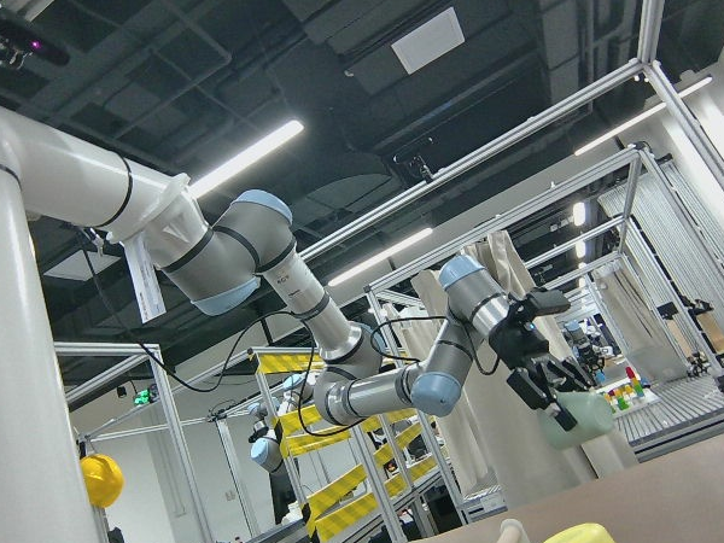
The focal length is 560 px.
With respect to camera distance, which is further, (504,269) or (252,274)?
(504,269)

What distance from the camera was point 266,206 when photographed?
1.106 meters

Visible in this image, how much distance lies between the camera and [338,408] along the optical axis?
1.246m

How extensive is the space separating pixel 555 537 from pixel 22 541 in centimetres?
45.1

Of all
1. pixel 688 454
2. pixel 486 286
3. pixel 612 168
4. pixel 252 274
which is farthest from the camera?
pixel 612 168

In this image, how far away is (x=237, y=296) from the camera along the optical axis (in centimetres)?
101.2

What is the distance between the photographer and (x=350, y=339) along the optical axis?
1310 mm

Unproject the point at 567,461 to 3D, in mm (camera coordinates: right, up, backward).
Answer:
(693, -641, -1891)

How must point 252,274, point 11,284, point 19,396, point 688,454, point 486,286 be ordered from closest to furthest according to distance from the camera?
point 19,396
point 11,284
point 486,286
point 252,274
point 688,454

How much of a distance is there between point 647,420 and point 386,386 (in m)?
1.555

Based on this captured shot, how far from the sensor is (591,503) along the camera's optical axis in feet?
3.952

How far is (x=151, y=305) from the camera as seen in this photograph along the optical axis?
0.875 m

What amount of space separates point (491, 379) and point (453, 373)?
118.9 centimetres

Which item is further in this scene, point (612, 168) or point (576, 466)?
point (612, 168)

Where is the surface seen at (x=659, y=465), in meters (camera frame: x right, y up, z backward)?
(0.684, -0.446, -1.291)

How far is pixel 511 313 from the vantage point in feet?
2.944

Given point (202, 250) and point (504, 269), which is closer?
point (202, 250)

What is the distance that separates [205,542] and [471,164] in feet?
4.805

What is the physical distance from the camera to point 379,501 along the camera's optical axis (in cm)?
166.0

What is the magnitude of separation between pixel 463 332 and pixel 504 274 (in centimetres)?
113.8

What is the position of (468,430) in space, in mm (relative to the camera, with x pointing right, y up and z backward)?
(469, -698, -2463)

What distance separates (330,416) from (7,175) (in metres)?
0.834

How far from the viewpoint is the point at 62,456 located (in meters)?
0.548
